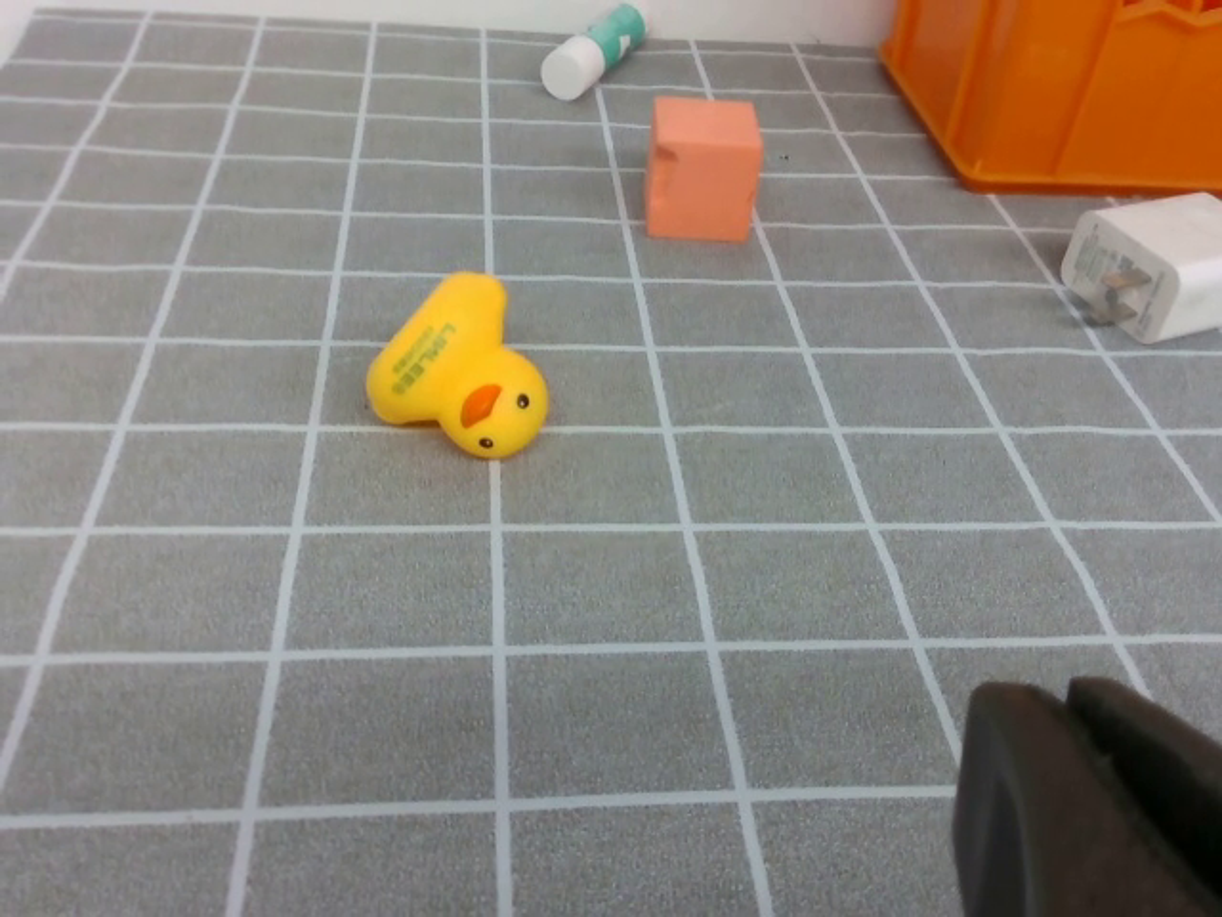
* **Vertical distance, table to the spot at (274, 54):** 0 mm
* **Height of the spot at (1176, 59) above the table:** 57 mm
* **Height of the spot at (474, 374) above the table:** 30 mm
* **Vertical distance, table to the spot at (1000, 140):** 22 mm
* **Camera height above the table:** 204 mm
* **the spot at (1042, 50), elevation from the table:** 58 mm
